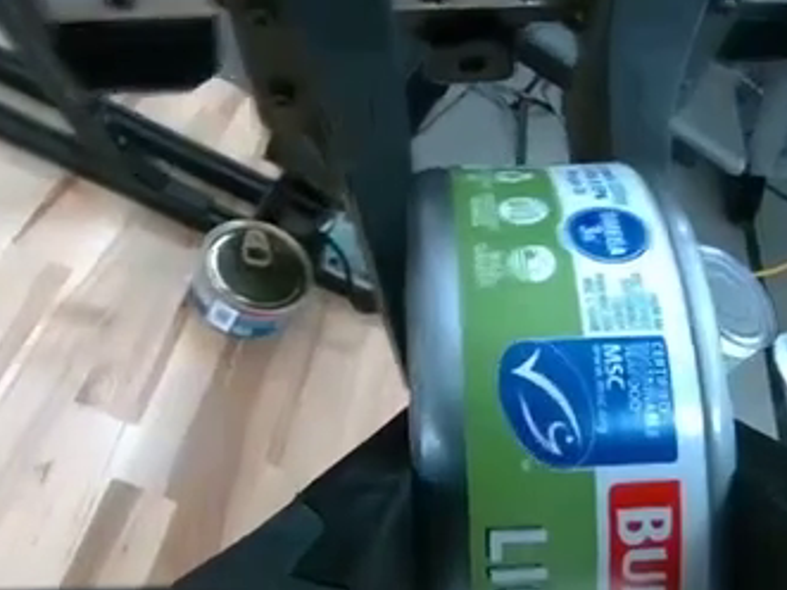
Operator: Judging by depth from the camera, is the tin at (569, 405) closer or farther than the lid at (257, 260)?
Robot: closer
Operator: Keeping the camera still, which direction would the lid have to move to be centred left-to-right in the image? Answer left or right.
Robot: right
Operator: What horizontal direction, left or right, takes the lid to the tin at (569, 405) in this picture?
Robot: right
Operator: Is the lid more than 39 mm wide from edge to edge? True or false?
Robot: True.
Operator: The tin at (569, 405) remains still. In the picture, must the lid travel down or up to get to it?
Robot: down
